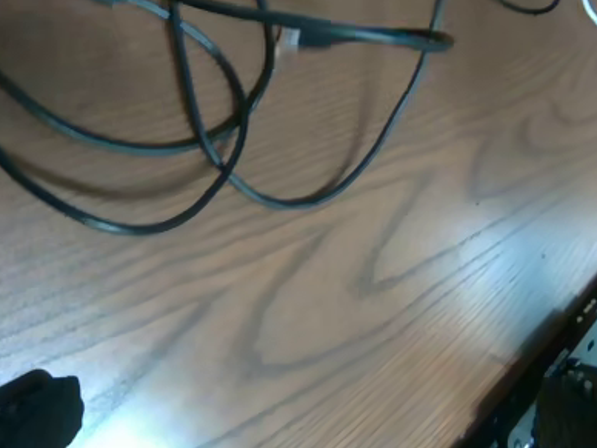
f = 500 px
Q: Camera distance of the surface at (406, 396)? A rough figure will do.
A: 14 in
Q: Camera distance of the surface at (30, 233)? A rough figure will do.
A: 8 in
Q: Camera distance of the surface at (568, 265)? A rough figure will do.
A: 20 in
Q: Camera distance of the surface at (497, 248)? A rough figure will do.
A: 17 in
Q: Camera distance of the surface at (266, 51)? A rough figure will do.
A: 11 in
